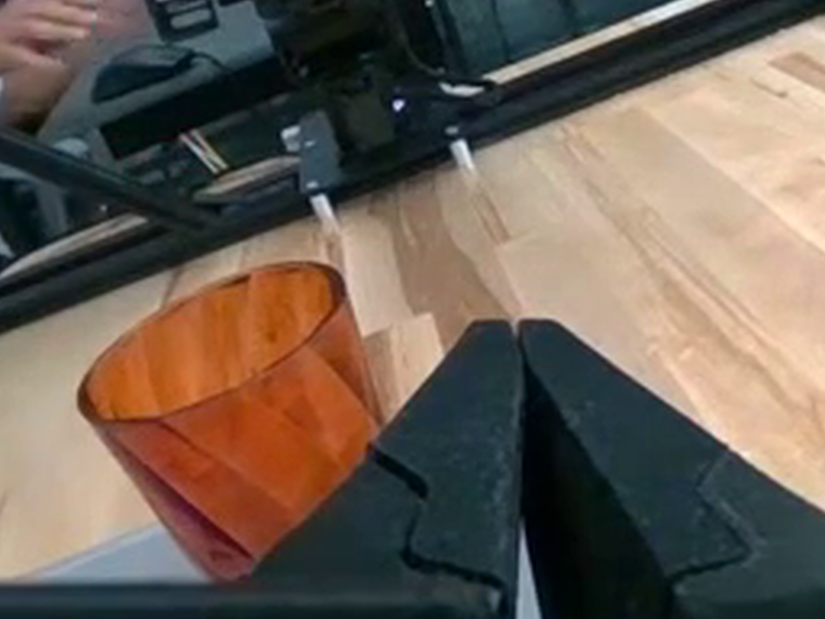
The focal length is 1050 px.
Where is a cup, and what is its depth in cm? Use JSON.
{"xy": [194, 423], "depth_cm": 28.9}
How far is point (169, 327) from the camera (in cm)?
35.3
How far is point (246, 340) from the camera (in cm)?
35.5
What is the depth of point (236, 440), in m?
0.29
